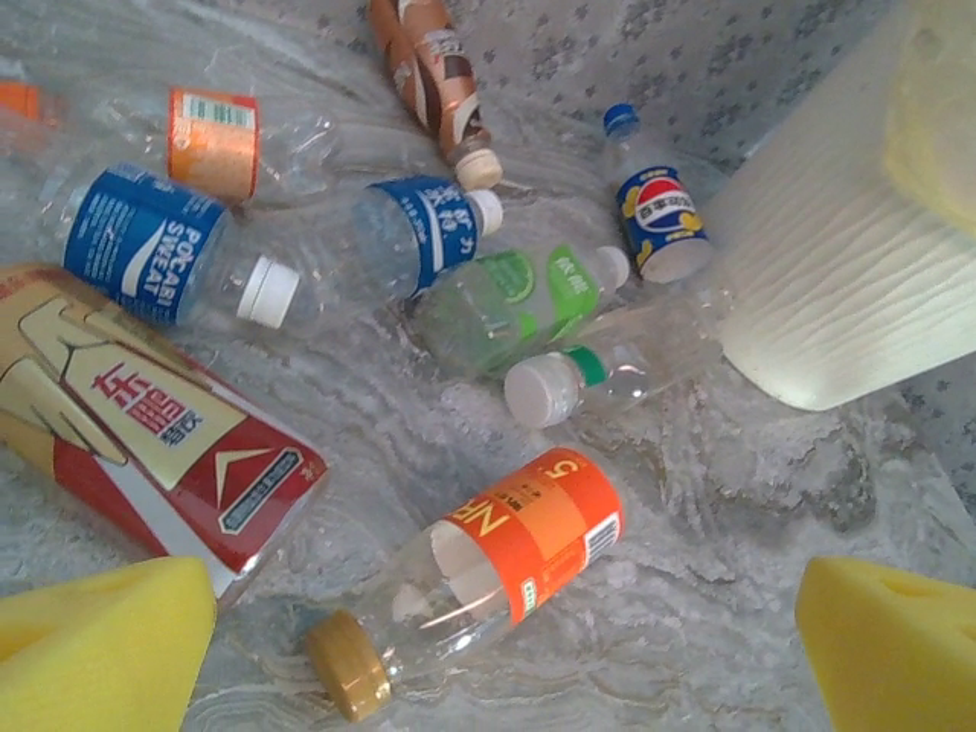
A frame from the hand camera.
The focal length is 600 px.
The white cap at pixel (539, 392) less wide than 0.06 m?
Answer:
Yes.
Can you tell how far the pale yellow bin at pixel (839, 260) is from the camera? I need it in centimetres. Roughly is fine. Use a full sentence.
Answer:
The distance from the camera to the pale yellow bin at pixel (839, 260) is 41 cm.
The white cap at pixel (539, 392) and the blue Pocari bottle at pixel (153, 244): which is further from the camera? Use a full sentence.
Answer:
In terms of distance to the camera, between the white cap at pixel (539, 392) and the blue Pocari bottle at pixel (153, 244) the larger belongs to the white cap.
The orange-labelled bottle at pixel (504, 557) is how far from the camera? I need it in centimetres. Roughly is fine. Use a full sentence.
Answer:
The distance from the camera to the orange-labelled bottle at pixel (504, 557) is 25 cm.
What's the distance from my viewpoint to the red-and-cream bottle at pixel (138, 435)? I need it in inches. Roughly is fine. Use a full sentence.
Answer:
The red-and-cream bottle at pixel (138, 435) lies at roughly 8 in from the camera.
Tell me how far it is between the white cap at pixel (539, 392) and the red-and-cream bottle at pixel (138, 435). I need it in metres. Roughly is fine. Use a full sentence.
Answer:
The white cap at pixel (539, 392) and the red-and-cream bottle at pixel (138, 435) sit about 0.20 m from each other.
